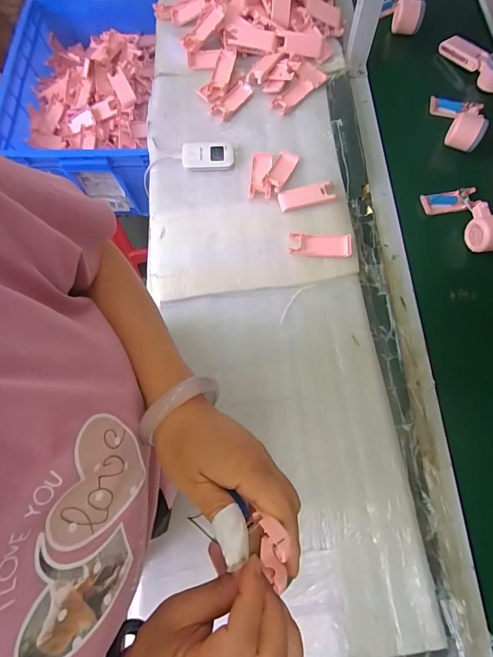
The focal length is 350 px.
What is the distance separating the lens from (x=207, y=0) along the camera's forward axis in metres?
0.72

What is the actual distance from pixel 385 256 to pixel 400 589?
0.48 metres

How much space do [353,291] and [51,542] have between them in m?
0.50

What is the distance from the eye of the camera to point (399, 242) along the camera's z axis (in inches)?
23.86

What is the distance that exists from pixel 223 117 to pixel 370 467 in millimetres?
685

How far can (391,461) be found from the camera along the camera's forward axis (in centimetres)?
49.5

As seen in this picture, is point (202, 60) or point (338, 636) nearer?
point (338, 636)

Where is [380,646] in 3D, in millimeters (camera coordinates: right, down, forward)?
(162, 380, 434)

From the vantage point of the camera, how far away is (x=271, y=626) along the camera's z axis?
21.4 centimetres

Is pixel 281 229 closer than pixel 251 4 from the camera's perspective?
Yes

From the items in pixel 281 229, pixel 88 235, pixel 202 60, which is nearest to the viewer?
pixel 88 235

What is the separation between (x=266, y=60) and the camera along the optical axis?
721mm

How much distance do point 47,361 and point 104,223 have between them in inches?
5.06

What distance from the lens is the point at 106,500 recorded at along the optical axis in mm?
242

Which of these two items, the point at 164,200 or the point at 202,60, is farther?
the point at 202,60

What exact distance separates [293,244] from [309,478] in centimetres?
36.6

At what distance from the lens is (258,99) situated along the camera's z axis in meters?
0.70

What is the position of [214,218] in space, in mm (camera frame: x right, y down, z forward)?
(-56, -194, 607)

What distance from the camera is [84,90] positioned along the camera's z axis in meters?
0.83

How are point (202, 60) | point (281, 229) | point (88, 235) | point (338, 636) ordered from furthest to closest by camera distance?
1. point (202, 60)
2. point (281, 229)
3. point (338, 636)
4. point (88, 235)

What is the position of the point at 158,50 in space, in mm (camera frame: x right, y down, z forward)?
(-192, -608, 742)

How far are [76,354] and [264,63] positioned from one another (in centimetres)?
77.7

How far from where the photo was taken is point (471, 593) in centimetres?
45.0
